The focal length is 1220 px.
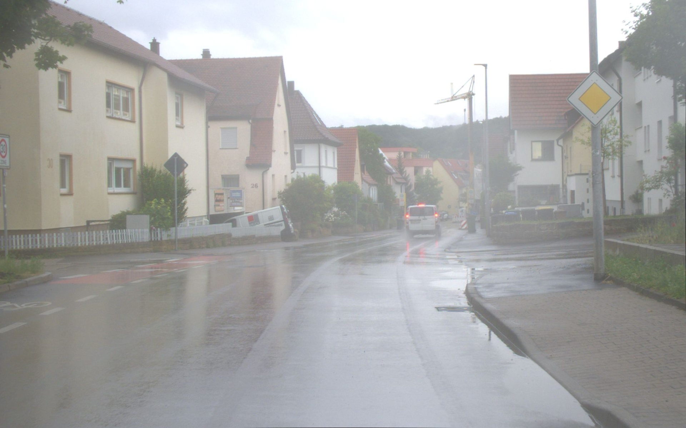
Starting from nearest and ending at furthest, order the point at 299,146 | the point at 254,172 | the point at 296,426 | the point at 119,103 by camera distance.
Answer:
1. the point at 296,426
2. the point at 119,103
3. the point at 254,172
4. the point at 299,146

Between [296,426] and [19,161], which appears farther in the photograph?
[19,161]

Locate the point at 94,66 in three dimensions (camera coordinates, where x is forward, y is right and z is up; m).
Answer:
(42.59, -8.56, 4.95)

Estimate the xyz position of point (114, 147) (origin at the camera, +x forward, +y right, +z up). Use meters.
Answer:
(44.77, -8.26, 2.28)

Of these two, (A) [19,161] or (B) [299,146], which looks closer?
(A) [19,161]

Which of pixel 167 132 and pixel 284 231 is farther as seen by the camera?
pixel 284 231

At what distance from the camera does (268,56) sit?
245 ft

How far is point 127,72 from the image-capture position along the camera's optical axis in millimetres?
46368

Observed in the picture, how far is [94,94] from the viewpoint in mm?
42563

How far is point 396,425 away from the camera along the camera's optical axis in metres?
8.27

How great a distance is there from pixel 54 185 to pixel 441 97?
23.2 meters

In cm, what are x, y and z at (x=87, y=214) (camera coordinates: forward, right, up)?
(4170, -862, -16)

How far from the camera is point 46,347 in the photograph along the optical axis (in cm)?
3825

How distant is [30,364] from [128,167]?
34.4 ft

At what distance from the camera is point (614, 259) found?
1949 cm

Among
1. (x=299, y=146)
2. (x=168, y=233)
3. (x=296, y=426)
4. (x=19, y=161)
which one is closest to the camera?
(x=296, y=426)

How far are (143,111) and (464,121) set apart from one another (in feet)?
106

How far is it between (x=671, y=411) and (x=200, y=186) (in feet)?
135

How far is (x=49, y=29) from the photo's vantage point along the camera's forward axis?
18521 millimetres

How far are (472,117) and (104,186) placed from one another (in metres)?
27.3

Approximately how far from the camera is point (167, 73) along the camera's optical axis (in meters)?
50.2

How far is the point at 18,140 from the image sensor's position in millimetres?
33537

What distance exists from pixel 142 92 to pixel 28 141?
10.7 metres
